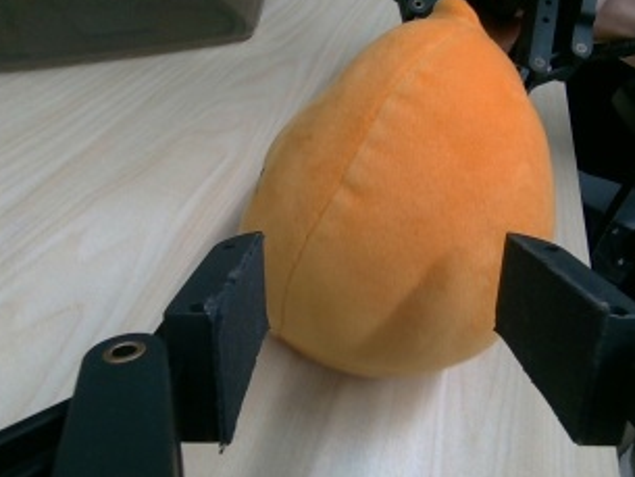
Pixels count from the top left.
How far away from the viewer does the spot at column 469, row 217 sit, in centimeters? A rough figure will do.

14 centimeters

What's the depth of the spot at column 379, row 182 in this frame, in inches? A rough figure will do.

6 inches

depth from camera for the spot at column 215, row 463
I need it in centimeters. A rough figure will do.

16 centimeters

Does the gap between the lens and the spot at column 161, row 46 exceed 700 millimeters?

no

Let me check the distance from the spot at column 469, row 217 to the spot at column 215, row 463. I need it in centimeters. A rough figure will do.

12 centimeters

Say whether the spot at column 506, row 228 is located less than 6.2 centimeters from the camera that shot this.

no

